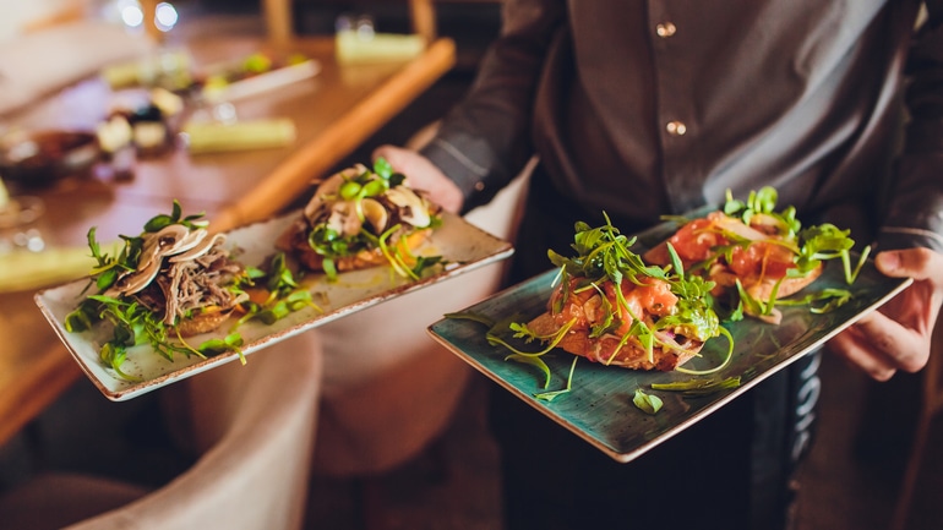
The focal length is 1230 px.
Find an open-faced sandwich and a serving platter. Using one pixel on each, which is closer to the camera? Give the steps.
Open-faced sandwich: pixel (755, 251), depth ≈ 85.9 cm
Serving platter: pixel (619, 386), depth ≈ 77.9 cm
Comparison: 77.9 < 85.9
Closer: serving platter
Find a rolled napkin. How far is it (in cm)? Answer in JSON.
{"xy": [238, 135], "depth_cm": 143.4}
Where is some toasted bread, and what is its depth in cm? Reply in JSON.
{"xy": [614, 350], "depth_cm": 79.3}
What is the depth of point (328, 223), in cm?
91.0
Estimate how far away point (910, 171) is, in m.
0.900
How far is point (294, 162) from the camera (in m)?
1.387
